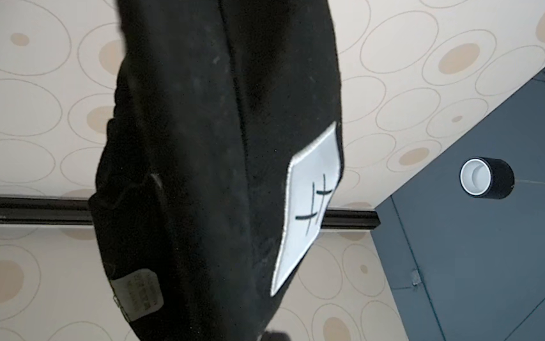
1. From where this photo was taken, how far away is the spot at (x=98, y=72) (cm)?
The z-distance from the camera to the spot at (x=98, y=72) is 50.3 cm.
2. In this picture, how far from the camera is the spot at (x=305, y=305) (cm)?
Along the camera's viewing axis, the spot at (x=305, y=305) is 84.8 cm out.
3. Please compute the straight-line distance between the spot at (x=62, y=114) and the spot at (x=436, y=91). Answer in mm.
The spot at (x=436, y=91) lies at a distance from the spot at (x=62, y=114) of about 549 mm.
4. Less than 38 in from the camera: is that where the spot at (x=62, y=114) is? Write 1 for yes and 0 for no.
1
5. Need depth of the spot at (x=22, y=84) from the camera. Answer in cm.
The spot at (x=22, y=84) sits 48.9 cm from the camera.
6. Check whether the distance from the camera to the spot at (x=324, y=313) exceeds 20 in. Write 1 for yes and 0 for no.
1
